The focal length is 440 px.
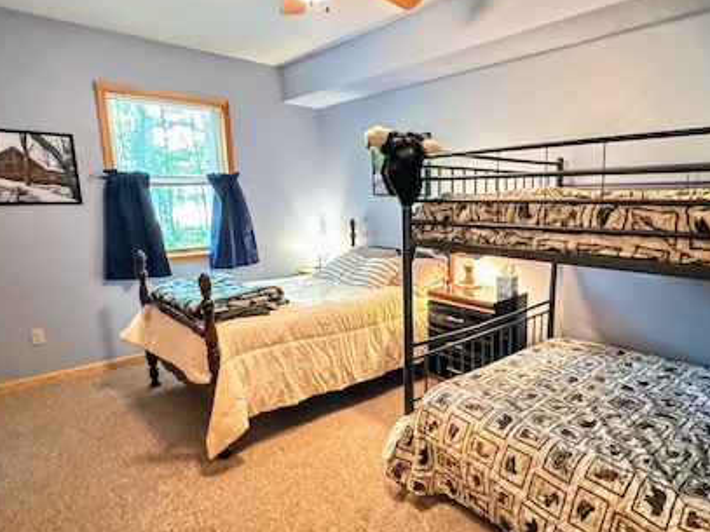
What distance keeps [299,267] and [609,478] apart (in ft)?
12.8

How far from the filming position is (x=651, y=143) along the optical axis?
90.8 inches

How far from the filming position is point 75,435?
2.89m

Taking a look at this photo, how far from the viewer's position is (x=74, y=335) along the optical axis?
3.84 meters

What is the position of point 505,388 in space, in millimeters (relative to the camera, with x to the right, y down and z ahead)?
(747, 602, 2028)

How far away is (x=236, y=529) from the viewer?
1952 millimetres

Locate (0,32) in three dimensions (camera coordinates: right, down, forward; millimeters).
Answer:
(-2321, -1560, 3471)

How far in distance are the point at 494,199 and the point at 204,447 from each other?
2.12m

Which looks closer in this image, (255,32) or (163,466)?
(163,466)

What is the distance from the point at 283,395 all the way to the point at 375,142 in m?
1.59

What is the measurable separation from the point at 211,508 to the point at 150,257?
7.92ft

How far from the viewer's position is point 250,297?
9.41 feet

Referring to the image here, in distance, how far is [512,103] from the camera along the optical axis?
3.02 meters

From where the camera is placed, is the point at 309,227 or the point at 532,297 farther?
the point at 309,227

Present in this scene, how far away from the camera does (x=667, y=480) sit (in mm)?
1277

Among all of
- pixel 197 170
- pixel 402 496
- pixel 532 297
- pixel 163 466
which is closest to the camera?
pixel 402 496

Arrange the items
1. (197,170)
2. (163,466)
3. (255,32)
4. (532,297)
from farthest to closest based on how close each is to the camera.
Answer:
(197,170) > (255,32) > (532,297) > (163,466)

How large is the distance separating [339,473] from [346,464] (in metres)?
0.08

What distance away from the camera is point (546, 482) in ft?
4.97

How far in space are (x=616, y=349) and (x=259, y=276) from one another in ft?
11.2

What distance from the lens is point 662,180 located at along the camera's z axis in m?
2.23

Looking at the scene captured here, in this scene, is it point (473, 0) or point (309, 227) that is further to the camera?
point (309, 227)

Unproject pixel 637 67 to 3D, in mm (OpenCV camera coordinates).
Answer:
(1634, -1141, 2337)
